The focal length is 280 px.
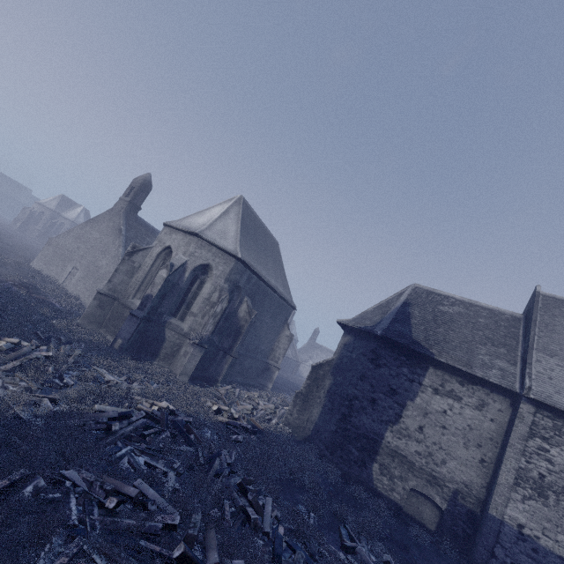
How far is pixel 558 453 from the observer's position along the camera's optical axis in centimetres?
1052

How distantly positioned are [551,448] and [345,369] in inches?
341

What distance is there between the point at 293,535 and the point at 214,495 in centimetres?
242

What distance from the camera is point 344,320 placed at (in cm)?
1816

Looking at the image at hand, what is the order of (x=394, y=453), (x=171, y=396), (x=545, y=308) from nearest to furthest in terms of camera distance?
(x=171, y=396)
(x=394, y=453)
(x=545, y=308)

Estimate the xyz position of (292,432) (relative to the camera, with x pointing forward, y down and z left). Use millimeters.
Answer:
(16625, 8858, -597)

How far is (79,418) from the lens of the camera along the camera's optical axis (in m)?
7.11

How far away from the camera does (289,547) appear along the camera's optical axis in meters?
6.79

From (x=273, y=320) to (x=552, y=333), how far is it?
16666mm

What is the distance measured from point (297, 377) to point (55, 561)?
55.8 meters

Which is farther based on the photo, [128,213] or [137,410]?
[128,213]

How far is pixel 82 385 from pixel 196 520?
19.2ft

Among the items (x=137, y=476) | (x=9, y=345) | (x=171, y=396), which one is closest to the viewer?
(x=137, y=476)

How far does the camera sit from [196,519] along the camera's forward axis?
18.6ft

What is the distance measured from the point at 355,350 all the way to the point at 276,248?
11991 millimetres

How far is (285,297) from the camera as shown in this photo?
23.5m

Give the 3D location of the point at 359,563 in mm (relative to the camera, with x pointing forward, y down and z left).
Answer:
(6941, 6931, -1920)

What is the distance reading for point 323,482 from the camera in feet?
39.3

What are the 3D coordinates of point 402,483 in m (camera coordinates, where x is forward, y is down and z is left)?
(12.45, 8.89, -5.31)

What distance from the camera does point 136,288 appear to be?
16.3 metres

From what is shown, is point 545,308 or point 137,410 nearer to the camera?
point 137,410

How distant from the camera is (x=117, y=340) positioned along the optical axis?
13750 millimetres

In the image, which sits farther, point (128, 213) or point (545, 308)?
point (128, 213)
